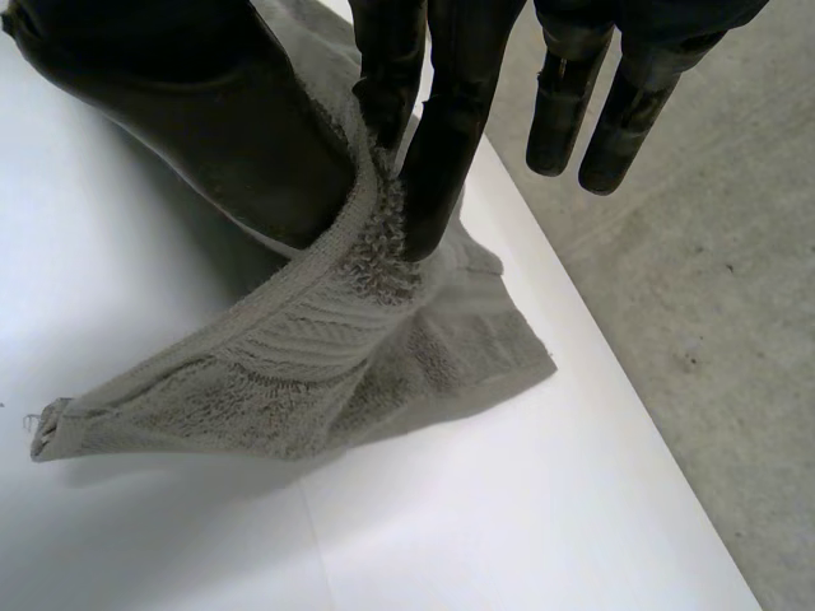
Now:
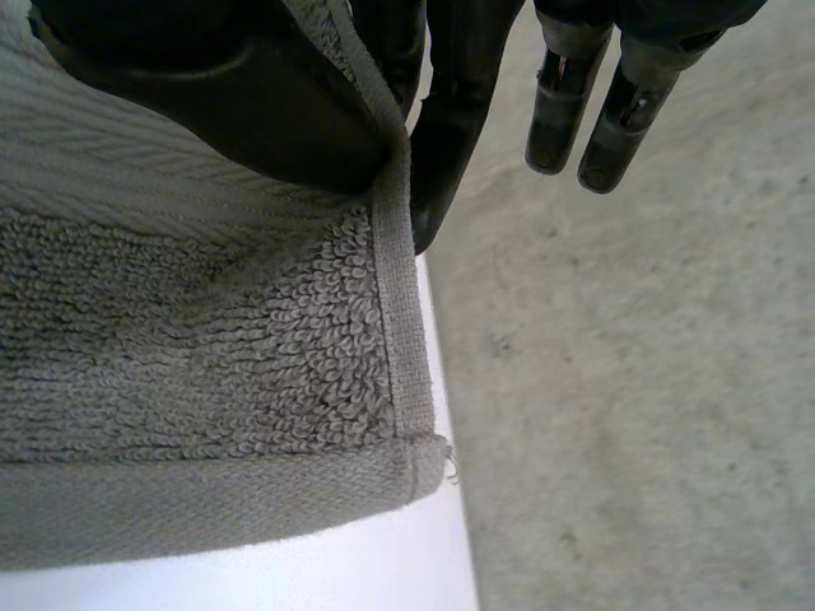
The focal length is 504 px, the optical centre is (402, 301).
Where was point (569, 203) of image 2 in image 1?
[704, 218]
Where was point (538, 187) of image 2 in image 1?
[669, 214]
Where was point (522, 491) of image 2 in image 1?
[765, 490]
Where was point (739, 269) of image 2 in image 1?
out of view
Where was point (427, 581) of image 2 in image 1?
[711, 590]
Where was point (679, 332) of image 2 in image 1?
out of view
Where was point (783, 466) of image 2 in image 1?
out of view
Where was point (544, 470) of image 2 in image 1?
[779, 463]
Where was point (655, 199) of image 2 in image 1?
[788, 189]
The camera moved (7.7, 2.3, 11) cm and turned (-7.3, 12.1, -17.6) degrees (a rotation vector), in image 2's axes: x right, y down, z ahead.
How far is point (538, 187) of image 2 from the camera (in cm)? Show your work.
In image 1: (669, 214)
Lens distortion: small
Corrected for the turn = (669, 214) rotated by (7.3, -12.1, 17.6) degrees = (571, 222)
Disparity in y = 222 - 187 = 35 px
Pixels from centre = 222 - 301 = -79 px
Depth = (focal length × move down - pixels from centre × move ahead) / disparity = (504 × 2.3 - (-79) × 11) / 35 = (1159.2 - (-869)) / 35 = 2028.2 / 35 = 57.9 cm
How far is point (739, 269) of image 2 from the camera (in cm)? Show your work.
In image 1: out of view, so can't triangulate
Depth by eye ≈ 47.3 cm
